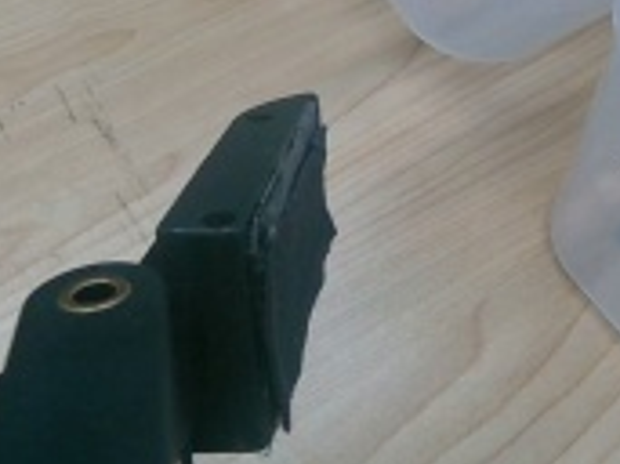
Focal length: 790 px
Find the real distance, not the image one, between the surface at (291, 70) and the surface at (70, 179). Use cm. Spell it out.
Eight centimetres.
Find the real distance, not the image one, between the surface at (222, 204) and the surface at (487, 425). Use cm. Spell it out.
Fifteen centimetres.
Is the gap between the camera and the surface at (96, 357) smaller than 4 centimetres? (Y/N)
N.
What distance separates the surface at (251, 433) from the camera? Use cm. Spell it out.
Nine centimetres.
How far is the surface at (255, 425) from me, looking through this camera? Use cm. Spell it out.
Nine centimetres.
